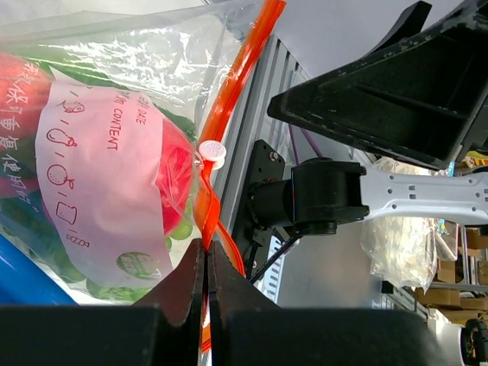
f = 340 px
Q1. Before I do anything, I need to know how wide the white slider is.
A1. 0.5 in

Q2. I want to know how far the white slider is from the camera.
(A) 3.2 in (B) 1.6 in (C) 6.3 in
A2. C

